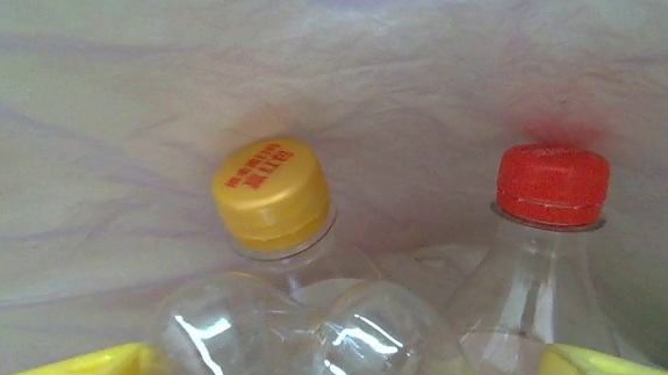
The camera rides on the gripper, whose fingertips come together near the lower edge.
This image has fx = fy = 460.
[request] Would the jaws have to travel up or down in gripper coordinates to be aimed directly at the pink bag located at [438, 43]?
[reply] up
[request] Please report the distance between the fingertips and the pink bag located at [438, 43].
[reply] roughly 0.078 m
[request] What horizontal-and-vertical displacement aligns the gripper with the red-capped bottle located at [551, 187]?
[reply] right by 0.057 m, up by 0.019 m
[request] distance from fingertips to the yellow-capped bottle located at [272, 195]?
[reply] roughly 0.045 m
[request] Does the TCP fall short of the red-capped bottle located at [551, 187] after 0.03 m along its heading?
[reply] yes
